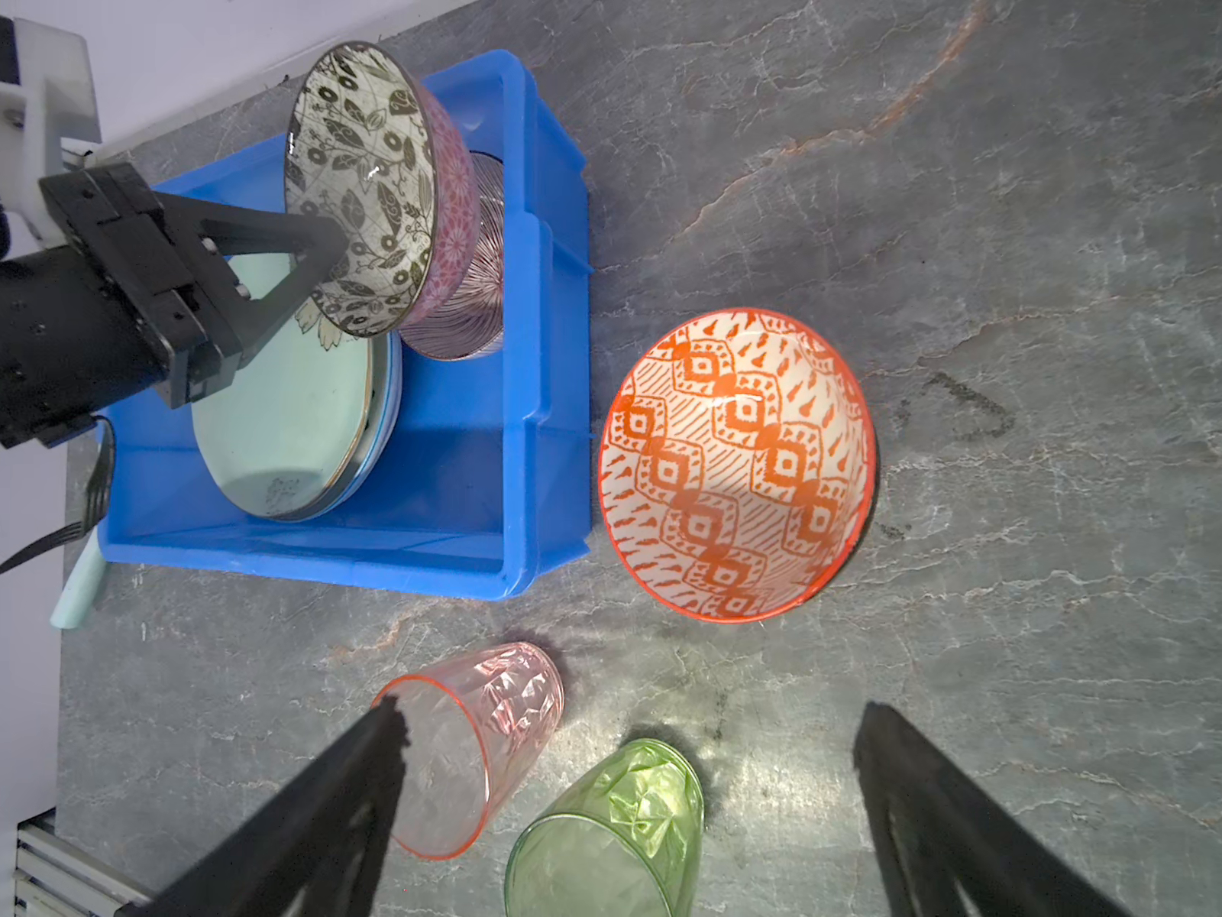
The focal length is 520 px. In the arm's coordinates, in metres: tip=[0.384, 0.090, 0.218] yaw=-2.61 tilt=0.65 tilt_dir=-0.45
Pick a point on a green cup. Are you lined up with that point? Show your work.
Green cup: pixel (608, 854)
Going straight down, the gripper lands at: (736, 600)
Error right in the picture ~ -0.057 m
Error up in the picture ~ -0.106 m
Picture right, in the arm's axes = (cos(yaw), sin(yaw)) = (cos(-2.61), sin(-2.61)) = (-0.862, -0.507)
Picture up, in the arm's axes = (-sin(yaw), cos(yaw)) = (0.507, -0.862)
Move = error right * picture right + error up * picture up = -0.057 * (-0.862, -0.507) + (-0.106) * (0.507, -0.862) = (-0.005, 0.120) m
Goal = tip + move = (0.384, 0.090) + (-0.005, 0.120) = (0.379, 0.210) m
Length of the move = sqrt((-0.005)**2 + 0.120**2) = 0.120 m
Lined up (within 0.02 m)? 0.120 >= 0.02, so no
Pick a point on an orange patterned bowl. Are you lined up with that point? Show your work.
Orange patterned bowl: pixel (740, 437)
Going straight down, the gripper lands at: (736, 600)
Error right in the picture ~ -0.006 m
Error up in the picture ~ 0.063 m
Picture right, in the arm's axes = (cos(yaw), sin(yaw)) = (cos(-2.61), sin(-2.61)) = (-0.862, -0.507)
Picture up, in the arm's axes = (-sin(yaw), cos(yaw)) = (0.507, -0.862)
Move = error right * picture right + error up * picture up = -0.006 * (-0.862, -0.507) + 0.063 * (0.507, -0.862) = (0.037, -0.051) m
Goal = tip + move = (0.384, 0.090) + (0.037, -0.051) = (0.421, 0.039) m
Length of the move = sqrt(0.037**2 + (-0.051)**2) = 0.063 m
Lined up (within 0.02 m)? 0.063 >= 0.02, so no
